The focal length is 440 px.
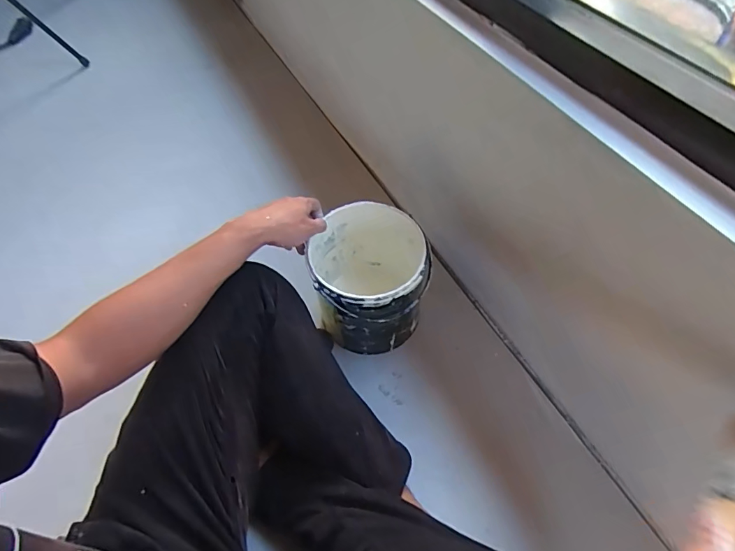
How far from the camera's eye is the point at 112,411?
0.74 meters

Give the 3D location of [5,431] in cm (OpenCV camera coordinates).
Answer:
(-29.3, 12.6, 35.5)

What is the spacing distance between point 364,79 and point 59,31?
892 millimetres

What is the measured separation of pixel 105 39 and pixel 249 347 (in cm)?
129.2

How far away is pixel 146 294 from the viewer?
48.7 cm

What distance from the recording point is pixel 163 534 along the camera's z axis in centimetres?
46.5

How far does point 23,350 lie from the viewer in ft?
1.30

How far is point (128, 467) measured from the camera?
50.5 centimetres

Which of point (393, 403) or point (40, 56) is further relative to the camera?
point (40, 56)

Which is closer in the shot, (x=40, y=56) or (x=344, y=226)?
(x=344, y=226)

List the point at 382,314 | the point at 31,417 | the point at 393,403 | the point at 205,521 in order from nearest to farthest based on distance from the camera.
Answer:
the point at 31,417
the point at 205,521
the point at 382,314
the point at 393,403

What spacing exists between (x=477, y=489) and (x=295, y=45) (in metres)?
1.44

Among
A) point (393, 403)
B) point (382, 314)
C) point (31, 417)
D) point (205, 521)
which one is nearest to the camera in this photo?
point (31, 417)

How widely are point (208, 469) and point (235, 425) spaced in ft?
0.18

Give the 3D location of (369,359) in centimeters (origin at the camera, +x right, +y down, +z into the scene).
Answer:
(0.3, 14.3, 75.3)

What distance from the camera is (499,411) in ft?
2.41

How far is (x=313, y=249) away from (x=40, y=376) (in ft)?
1.26

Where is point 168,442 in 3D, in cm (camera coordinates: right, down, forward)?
(-23.0, 19.3, 50.7)

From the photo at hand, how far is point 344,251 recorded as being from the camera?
0.77m

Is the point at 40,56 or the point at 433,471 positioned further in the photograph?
the point at 40,56

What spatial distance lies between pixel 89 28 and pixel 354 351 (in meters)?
1.27

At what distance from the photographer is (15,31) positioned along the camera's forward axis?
122.1cm

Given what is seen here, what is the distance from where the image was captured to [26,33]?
48.70 inches
